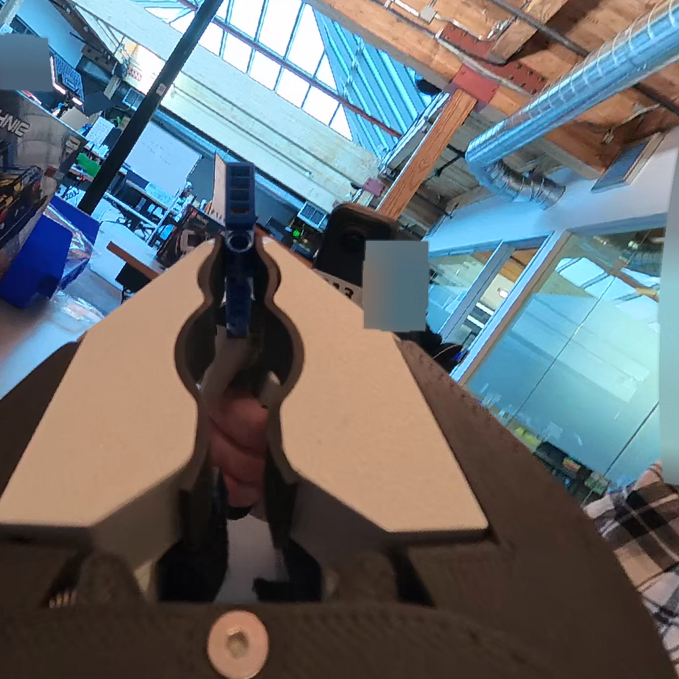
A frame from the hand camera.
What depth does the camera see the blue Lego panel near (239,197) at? Roughly 12 centimetres
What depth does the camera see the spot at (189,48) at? Roughly 137 centimetres
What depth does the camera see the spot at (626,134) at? Roughly 423 centimetres
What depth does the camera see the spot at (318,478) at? Roughly 7 centimetres
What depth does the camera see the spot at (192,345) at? Roughly 10 centimetres
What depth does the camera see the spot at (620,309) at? Roughly 339 centimetres
